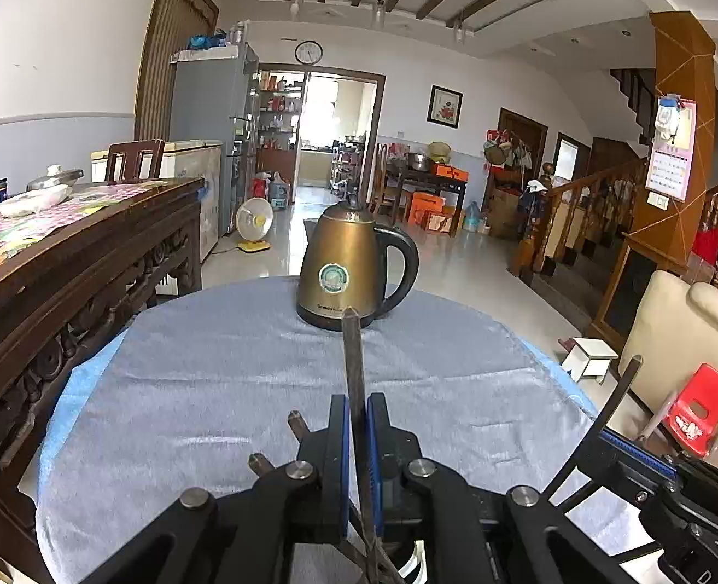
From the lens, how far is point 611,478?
9.6 cm

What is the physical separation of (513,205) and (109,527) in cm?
524.0

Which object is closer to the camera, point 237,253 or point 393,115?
point 237,253

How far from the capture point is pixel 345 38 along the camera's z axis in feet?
12.008

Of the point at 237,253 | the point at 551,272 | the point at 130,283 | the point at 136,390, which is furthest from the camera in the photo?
the point at 551,272

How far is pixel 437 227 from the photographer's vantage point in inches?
169.57

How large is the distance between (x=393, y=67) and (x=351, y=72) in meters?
0.603

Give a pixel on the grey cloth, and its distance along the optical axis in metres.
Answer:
(221, 375), 0.447 metres

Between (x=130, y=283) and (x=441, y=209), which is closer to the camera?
(x=130, y=283)

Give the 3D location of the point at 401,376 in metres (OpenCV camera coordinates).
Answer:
(0.067, 0.132, 0.513)

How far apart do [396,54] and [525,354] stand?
4743 mm

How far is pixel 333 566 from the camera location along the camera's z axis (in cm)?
23.1

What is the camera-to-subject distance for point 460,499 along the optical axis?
0.210ft

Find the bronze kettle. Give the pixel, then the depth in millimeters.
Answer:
[347,276], 575 millimeters

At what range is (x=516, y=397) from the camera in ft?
1.642

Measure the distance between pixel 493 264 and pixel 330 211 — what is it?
10.696ft

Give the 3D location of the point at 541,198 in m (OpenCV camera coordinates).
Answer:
(1.780, -0.940, 2.868)

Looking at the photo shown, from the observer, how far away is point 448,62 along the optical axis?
393.7 cm

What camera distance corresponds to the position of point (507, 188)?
15.747ft

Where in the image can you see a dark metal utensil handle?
(354,358)
